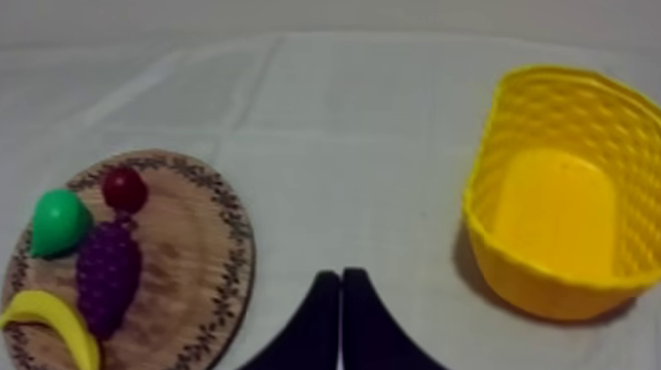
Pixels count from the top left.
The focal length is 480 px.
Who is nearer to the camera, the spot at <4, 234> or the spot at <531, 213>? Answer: spot at <531, 213>
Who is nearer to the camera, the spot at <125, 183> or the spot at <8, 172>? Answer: spot at <125, 183>
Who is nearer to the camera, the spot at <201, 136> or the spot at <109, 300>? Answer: spot at <109, 300>
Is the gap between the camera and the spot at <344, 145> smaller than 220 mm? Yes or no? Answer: No.
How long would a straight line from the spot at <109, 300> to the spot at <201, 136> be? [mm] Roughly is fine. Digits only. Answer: 228
